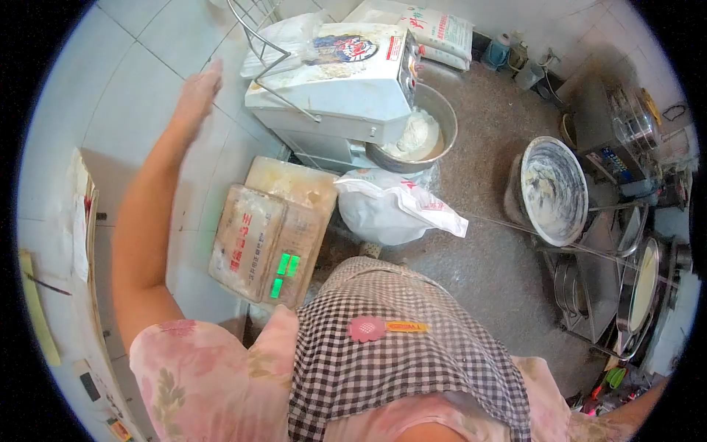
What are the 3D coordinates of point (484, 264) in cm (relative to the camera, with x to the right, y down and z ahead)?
(76.1, 25.8, 124.4)

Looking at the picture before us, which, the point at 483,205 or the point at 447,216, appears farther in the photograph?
the point at 483,205

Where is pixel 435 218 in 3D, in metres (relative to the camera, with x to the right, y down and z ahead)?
(0.231, -0.014, 0.689)

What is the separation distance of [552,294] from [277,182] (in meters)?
1.782

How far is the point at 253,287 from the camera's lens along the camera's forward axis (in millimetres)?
604

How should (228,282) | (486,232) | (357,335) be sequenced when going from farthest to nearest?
1. (486,232)
2. (228,282)
3. (357,335)

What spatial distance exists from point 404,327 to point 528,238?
1.459 m

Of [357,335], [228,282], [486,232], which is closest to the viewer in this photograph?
[357,335]

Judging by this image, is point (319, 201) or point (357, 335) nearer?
point (357, 335)

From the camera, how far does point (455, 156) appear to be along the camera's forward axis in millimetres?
1294

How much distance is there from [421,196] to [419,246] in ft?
1.903

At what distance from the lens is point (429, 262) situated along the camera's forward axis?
4.131 ft

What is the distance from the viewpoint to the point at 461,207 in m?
1.278

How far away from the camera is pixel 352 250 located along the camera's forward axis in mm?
1243

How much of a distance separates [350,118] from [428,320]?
52.2 centimetres

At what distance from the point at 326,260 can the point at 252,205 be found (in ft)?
2.418

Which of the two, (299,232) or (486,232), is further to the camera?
(486,232)

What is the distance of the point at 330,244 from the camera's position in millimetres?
1262

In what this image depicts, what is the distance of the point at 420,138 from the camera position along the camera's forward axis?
3.008ft

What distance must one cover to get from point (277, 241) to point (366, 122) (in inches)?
16.40

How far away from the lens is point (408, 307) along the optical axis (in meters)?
0.281

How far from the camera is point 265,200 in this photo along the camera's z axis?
0.621m

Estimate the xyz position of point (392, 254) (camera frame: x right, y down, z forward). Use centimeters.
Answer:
(16.9, 17.9, 125.5)
